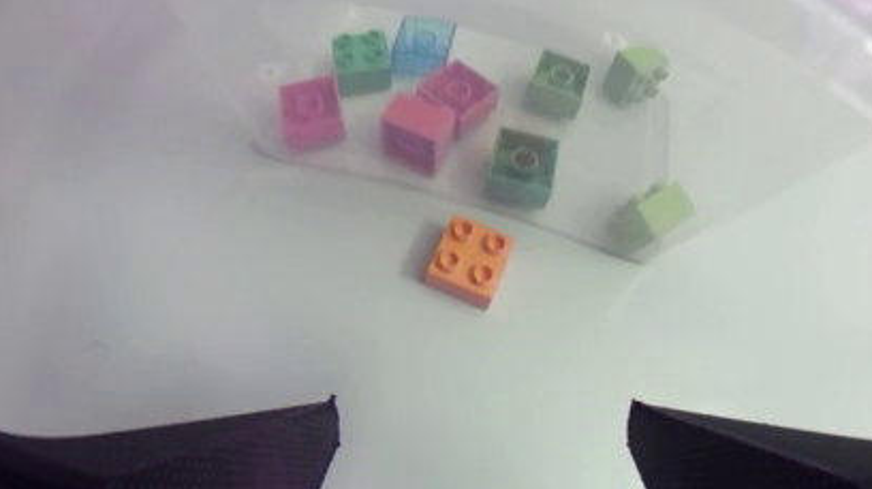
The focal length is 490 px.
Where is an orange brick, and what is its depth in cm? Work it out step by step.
Location: (469, 261)
Opposite edges: (450, 296), (481, 226)
Span in the image = sqrt((481 - 450)^2 + (296 - 226)^2) = 77 px
Physical span: about 3.5 cm
Distance = focal length * physical span / span in the image = 490 * 3.5 / 77 = 22.3 cm
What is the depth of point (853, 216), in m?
0.296
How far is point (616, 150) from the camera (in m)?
0.169
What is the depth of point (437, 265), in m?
0.213
